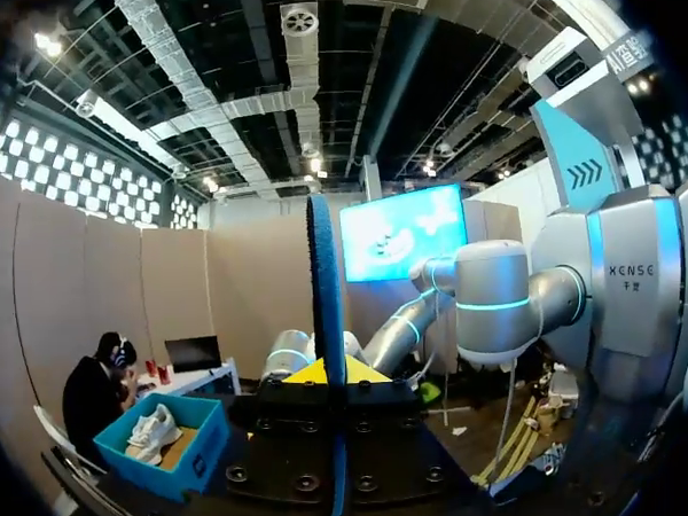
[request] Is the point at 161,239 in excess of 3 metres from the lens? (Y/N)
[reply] N.
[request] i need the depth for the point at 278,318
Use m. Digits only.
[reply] 2.34
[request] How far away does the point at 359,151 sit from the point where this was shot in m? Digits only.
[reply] 6.62
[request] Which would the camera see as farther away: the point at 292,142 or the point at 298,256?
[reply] point at 292,142
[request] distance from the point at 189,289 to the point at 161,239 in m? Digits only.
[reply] 0.64
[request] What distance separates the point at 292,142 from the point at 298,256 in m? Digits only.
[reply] 4.71
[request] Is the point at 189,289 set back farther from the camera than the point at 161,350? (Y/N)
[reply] Y.
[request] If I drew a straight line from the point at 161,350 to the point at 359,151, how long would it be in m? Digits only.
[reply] 6.69
